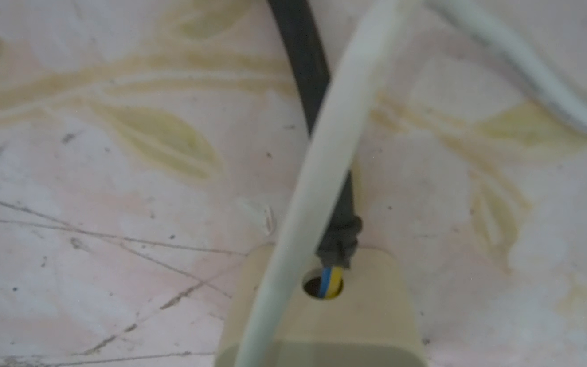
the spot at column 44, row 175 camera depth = 8 cm
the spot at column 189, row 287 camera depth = 9 cm
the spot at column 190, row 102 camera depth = 6 cm
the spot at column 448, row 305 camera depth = 8 cm
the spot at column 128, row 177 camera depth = 7 cm
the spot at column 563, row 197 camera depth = 6 cm
